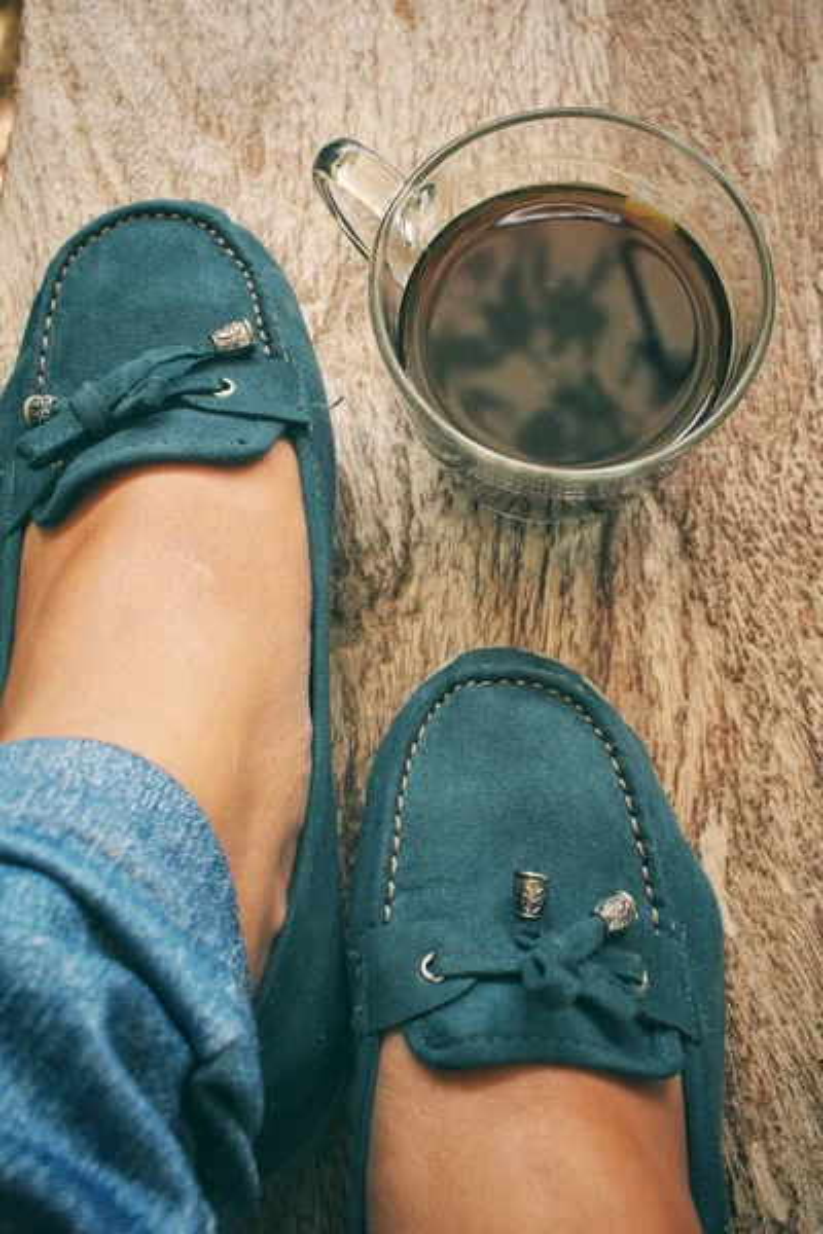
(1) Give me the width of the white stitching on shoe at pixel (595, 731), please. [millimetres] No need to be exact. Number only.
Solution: 57
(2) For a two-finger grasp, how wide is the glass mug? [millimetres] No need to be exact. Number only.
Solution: 93
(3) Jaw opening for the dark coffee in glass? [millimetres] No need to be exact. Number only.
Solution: 76
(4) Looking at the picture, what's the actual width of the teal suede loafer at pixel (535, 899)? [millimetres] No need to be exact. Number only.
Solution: 88
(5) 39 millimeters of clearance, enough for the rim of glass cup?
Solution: No.
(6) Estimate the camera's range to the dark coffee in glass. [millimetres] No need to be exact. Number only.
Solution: 385
